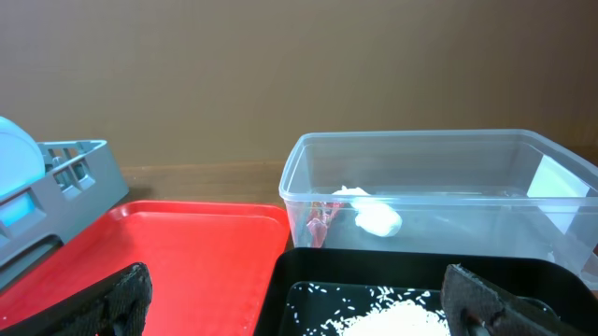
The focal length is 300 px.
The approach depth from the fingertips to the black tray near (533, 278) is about 14 cm.
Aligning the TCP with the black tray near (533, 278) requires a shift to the right.
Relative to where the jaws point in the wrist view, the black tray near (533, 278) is 14 cm down.
